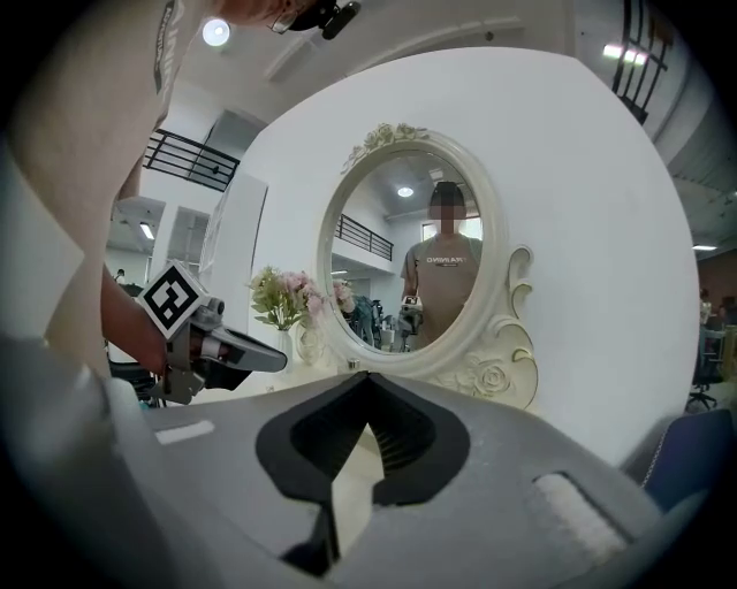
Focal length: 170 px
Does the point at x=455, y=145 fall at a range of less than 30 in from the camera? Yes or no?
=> Yes
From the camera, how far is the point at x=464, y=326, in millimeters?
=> I'd estimate 291 mm.
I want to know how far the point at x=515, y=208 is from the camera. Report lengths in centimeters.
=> Roughly 24.8 cm from the viewpoint.
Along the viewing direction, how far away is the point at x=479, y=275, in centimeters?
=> Roughly 28.7 cm from the viewpoint.
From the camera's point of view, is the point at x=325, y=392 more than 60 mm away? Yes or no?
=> Yes
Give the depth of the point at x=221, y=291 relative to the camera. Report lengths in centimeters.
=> Around 88.9 cm.
